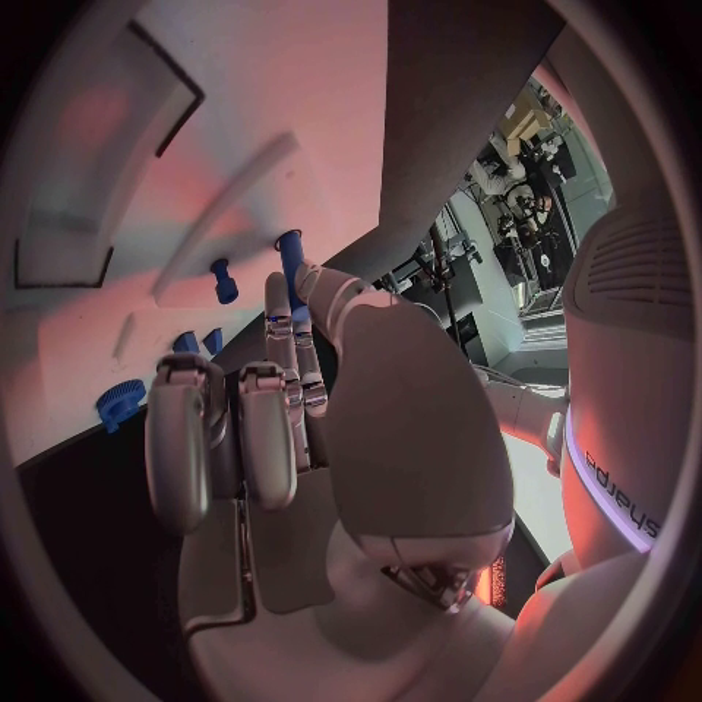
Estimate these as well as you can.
- For this image, determine the depth of the point at column 217, row 190.
1) 1.3 inches
2) 0.7 inches
3) 2.6 inches
- 3)
- Measure the point at column 306, row 163 to the point at column 243, row 185, straight line.
1) 2.0 inches
2) 1.3 inches
- 2)
- The point at column 255, row 306 or the point at column 306, row 163: which one is nearer the camera?
1) the point at column 306, row 163
2) the point at column 255, row 306
- 1)
- Work out how far the point at column 505, row 397 is from the camera's viewpoint.
1) 61.0 inches
2) 22.3 inches
3) 13.5 inches
4) 36.9 inches
- 3)
- How far does the point at column 221, row 189 lie from the point of view of this shot?
1) 2.6 inches
2) 1.8 inches
- 1)
- Estimate depth: the point at column 243, row 185.
1) 1.5 inches
2) 2.8 inches
- 2)
